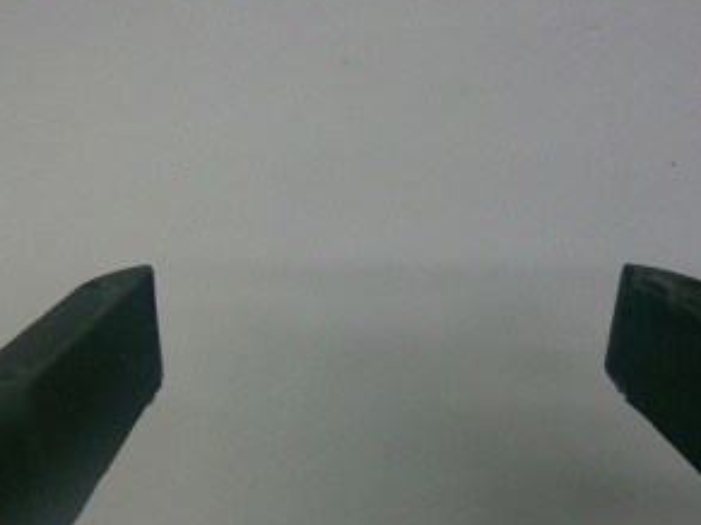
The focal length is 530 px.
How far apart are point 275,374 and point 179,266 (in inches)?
2.18

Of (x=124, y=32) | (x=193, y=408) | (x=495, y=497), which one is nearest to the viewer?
(x=495, y=497)

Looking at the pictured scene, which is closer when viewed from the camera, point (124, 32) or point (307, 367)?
point (307, 367)

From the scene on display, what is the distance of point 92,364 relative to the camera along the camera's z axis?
73mm

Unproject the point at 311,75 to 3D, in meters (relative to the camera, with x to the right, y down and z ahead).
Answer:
(-0.017, -0.080, 0.222)

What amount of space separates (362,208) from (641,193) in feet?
0.295

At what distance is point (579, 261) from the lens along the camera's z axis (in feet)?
0.525

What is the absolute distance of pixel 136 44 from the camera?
255 millimetres

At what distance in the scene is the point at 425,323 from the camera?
0.156m

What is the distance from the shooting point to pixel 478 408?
0.142 m

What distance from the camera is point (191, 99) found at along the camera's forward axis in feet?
0.740

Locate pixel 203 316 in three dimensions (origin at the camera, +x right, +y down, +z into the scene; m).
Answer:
(-0.048, 0.017, 0.168)

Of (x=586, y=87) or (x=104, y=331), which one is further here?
(x=586, y=87)

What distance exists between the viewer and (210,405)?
15.2 cm

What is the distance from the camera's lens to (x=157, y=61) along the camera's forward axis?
24.5 centimetres

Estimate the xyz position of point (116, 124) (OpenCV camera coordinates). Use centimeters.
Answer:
(-10.2, -6.1, 22.5)

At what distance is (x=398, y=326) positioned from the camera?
15.7cm

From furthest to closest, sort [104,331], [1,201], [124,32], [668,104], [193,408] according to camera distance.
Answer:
[124,32]
[1,201]
[668,104]
[193,408]
[104,331]

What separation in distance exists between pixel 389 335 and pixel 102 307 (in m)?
0.094

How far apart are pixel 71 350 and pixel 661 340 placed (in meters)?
0.086

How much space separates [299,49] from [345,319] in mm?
136

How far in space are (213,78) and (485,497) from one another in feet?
0.647
